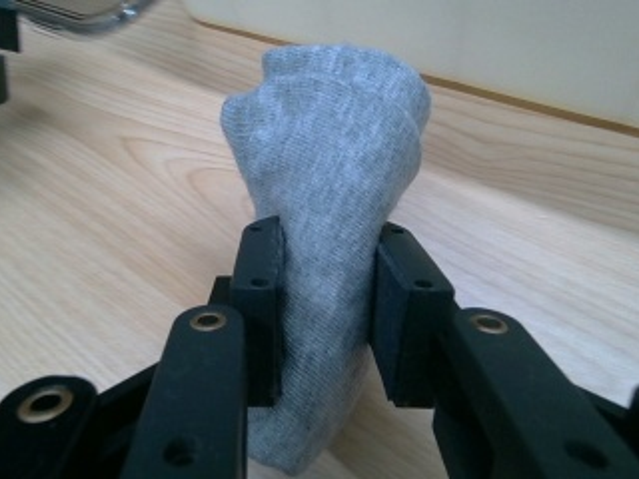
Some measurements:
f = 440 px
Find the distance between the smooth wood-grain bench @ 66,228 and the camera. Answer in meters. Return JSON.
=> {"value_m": 0.170}
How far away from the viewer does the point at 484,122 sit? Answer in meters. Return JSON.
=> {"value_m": 0.167}
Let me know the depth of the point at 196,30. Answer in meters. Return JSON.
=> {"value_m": 0.236}
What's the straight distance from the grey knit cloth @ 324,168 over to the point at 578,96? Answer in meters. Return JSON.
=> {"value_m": 0.110}
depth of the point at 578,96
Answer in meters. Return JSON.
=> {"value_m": 0.152}
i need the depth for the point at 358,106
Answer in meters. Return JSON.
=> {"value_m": 0.094}
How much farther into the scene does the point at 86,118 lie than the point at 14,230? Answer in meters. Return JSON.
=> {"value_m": 0.035}
